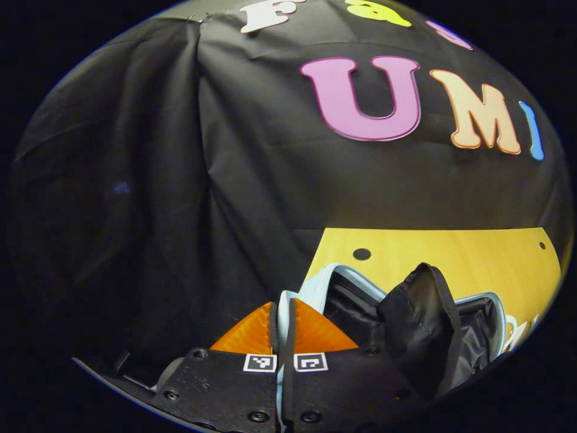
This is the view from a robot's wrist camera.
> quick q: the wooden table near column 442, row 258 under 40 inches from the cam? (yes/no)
yes
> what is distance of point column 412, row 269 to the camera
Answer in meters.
about 0.426 meters
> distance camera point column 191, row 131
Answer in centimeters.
about 53.7 centimeters
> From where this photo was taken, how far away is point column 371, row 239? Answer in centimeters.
about 58.4 centimeters
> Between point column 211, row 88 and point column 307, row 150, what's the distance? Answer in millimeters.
about 434 millimeters
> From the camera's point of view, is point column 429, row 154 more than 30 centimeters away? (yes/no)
yes
